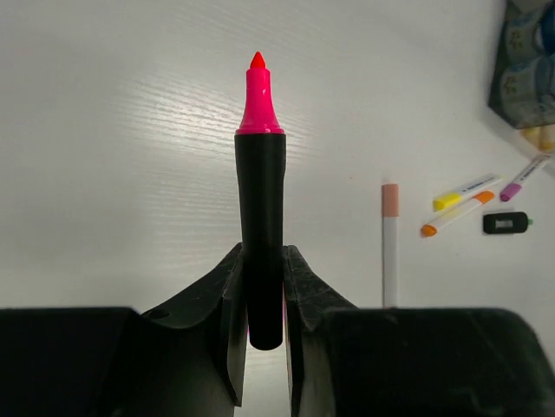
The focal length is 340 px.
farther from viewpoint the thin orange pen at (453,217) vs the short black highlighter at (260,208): The thin orange pen
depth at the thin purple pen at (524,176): 43.5 centimeters
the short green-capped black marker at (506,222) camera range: 39.9 centimeters
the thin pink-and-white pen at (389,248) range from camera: 31.0 centimeters
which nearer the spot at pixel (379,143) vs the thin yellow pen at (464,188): The spot at pixel (379,143)
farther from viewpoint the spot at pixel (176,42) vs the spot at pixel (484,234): The spot at pixel (484,234)
